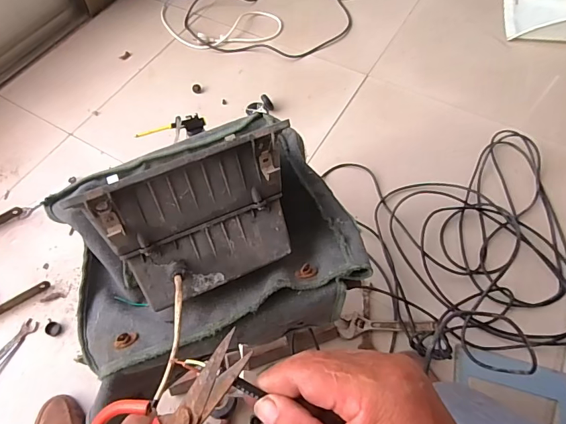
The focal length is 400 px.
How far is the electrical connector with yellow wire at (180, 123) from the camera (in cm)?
90.8
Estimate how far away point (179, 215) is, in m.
0.448
